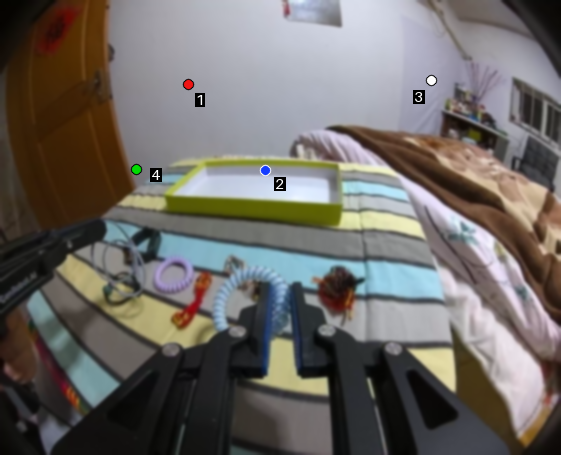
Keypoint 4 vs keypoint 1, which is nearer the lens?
keypoint 1
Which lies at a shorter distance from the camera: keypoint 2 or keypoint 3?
keypoint 2
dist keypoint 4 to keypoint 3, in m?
2.595
